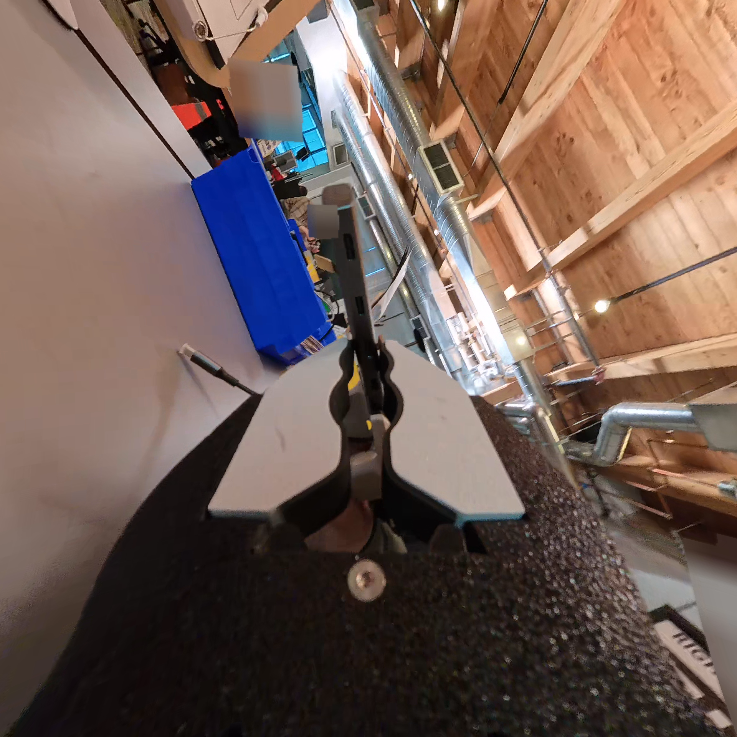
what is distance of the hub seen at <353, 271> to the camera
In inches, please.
I'd say 4.0 inches.

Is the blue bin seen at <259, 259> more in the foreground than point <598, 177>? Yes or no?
yes

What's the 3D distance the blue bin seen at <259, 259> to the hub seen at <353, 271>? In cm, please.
36.6 centimeters or so.

